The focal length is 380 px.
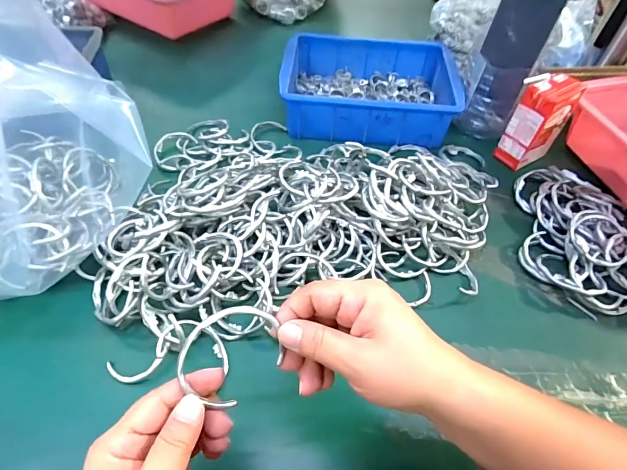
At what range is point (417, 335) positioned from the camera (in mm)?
221

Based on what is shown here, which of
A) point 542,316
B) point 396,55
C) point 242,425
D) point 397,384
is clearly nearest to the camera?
point 397,384

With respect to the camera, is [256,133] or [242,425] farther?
[256,133]

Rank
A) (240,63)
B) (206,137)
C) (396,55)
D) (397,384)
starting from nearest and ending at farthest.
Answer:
(397,384) → (206,137) → (396,55) → (240,63)

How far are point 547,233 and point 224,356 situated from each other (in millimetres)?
384

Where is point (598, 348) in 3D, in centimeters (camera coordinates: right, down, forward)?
(27.9, 11.1, 37.3)

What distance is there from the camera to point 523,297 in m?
0.404

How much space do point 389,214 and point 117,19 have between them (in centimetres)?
67.8

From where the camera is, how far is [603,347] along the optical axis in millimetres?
373

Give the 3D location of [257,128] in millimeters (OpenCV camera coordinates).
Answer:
(-80, -152, 545)

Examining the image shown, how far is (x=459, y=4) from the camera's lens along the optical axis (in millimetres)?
576

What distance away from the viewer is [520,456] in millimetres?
214

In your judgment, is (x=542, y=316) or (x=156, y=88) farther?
(x=156, y=88)

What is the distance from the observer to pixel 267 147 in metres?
0.527

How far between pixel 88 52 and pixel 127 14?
0.675 feet

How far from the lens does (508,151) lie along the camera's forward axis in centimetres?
51.0

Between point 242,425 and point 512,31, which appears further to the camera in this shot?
point 512,31

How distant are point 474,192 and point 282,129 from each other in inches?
11.00

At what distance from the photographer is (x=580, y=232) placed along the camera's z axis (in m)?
0.430

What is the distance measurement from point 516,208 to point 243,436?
15.99 inches

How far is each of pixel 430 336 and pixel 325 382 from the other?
0.252 feet

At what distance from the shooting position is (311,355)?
22.5 centimetres

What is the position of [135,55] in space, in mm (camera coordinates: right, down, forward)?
(-307, -308, 654)
